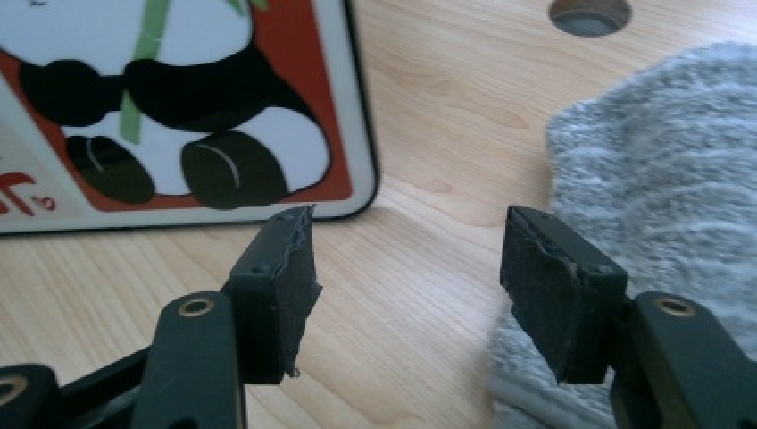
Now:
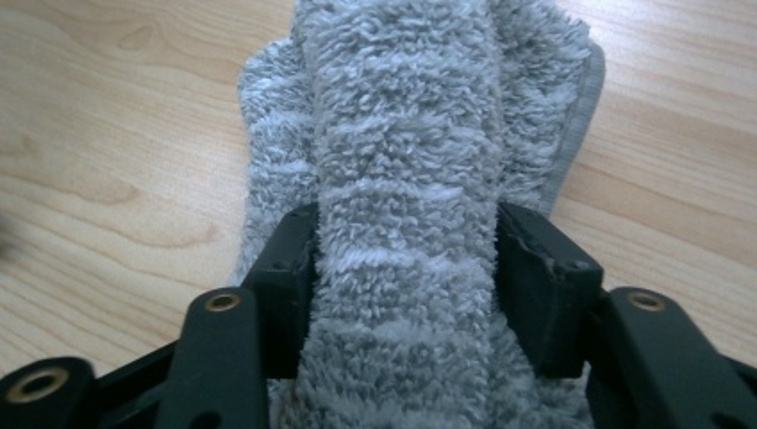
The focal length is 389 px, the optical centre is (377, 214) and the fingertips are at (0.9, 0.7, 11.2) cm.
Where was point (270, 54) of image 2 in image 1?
[577, 109]
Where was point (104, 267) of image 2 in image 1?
[434, 231]
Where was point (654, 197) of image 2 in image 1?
out of view
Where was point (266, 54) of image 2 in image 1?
[574, 109]
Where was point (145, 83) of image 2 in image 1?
[449, 118]
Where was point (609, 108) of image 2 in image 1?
out of view
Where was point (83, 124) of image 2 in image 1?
[410, 139]
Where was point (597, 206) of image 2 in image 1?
out of view
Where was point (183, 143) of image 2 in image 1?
[480, 162]
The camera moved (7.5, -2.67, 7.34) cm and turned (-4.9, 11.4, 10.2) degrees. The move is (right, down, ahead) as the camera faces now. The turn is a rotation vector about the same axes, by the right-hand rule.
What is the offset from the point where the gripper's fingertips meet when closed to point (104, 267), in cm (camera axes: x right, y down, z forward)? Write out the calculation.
Same point in image 1: (434, 231)
Lens distortion: small
Without the rotation = (434, 231) rotated by (4.9, -11.4, -10.2) degrees = (356, 194)
Shift in x = 356 − 104 = 252 px
Pixels from centre = 356 − 377 = -21 px
Depth = (focal length × move right − pixels from centre × move ahead) ÷ shift = (389 × 7.5 − (-21) × 7.34) ÷ 252 = (2917.5 − (-154.14)) ÷ 252 = 3071.64 ÷ 252 = 12.2 cm
Right of the camera = (x − centre x) × depth ÷ focal length = (104 − 377) × 12.2 ÷ 389 = -8.6 cm
Down from the camera = (y − centre y) × depth ÷ focal length = (267 − 214) × 12.2 ÷ 389 = 1.7 cm
Offset = (right, down, depth) − fingertips = (-8.6, 1.7, 12.2) − (0.9, 0.7, 11.2) = (-9.5, 1.0, 1.0) cm
Between the fingers? no
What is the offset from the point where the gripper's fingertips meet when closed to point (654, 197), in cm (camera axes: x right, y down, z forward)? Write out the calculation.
Same point in image 1: out of view, so can't triangulate
Depth ≈ 12.0 cm
Right of the camera = (x − centre x) × depth ÷ focal length = (654 − 377) × 12.0 ÷ 389 = 8.5 cm
Down from the camera = (y − centre y) × depth ÷ focal length = (197 − 214) × 12.0 ÷ 389 = -0.5 cm
Offset = (right, down, depth) − fingertips = (8.5, -0.5, 12.0) − (0.9, 0.7, 11.2) = (7.6, -1.2, 0.8) cm
Between the fingers? no
